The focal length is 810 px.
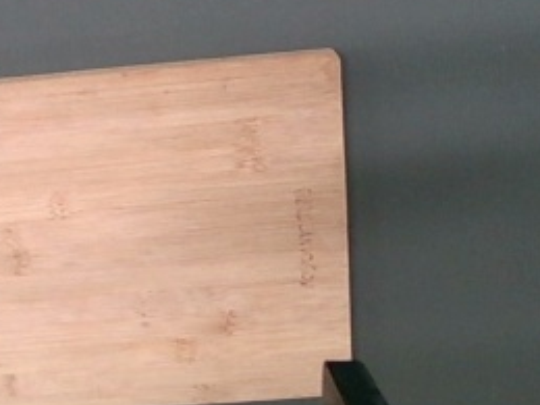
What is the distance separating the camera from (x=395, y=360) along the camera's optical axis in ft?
1.93

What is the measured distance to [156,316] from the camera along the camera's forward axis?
0.54 m

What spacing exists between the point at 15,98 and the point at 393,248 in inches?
10.37

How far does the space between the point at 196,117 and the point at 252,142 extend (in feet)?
0.12

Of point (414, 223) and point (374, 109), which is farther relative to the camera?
point (414, 223)

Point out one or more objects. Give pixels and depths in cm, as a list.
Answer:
- wooden cutting board [96,235]: 51.4 cm

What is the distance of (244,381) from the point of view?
569 millimetres

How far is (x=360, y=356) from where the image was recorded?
584mm

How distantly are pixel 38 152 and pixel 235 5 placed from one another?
15.2cm

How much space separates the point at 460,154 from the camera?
532 millimetres

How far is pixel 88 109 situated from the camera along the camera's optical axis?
0.48 m

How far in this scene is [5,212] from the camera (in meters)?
0.50

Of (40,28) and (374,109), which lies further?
(374,109)

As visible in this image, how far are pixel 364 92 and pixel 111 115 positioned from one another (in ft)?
0.52

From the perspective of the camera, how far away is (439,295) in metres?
0.57

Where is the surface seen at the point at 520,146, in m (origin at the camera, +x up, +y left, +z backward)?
(0.037, -0.155, -0.533)

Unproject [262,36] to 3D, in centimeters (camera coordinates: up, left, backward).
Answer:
(10.1, 0.5, -48.7)

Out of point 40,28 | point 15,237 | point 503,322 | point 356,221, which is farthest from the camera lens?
point 503,322
